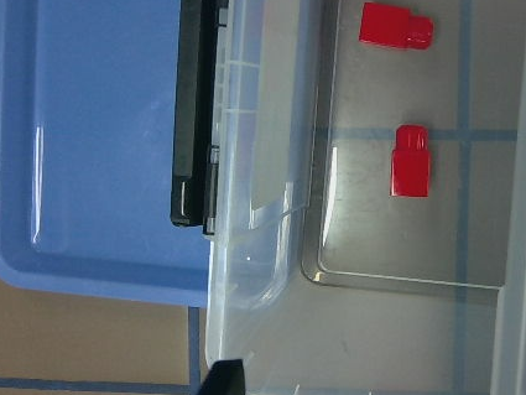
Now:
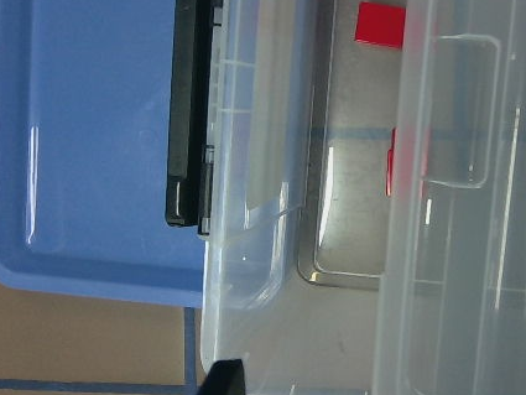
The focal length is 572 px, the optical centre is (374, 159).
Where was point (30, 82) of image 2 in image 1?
[35, 82]
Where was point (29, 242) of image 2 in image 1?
[34, 241]
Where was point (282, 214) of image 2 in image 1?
[286, 214]
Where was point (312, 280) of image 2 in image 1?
[316, 280]
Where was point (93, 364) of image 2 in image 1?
[97, 363]
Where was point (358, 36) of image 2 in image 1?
[362, 37]
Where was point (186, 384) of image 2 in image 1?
[189, 384]
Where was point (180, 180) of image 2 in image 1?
[185, 180]
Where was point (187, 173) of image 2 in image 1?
[192, 173]
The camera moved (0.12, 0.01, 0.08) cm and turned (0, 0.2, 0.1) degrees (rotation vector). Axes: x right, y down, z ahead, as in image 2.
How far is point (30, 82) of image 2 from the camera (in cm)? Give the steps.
In image 1: (35, 82)
Lens distortion: small
Corrected for the turn = (35, 82) rotated by (0, -0.2, -0.1) degrees = (32, 82)
Disparity in x = 32 - 30 = 2 px, too small to triangulate
Depth by eye ≈ 49.8 cm
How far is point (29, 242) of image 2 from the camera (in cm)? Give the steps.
In image 1: (34, 241)
Lens distortion: small
Corrected for the turn = (34, 241) rotated by (0, -0.2, -0.1) degrees = (31, 242)
Disparity in x = 31 - 29 = 2 px, too small to triangulate
Depth by eye ≈ 51.3 cm
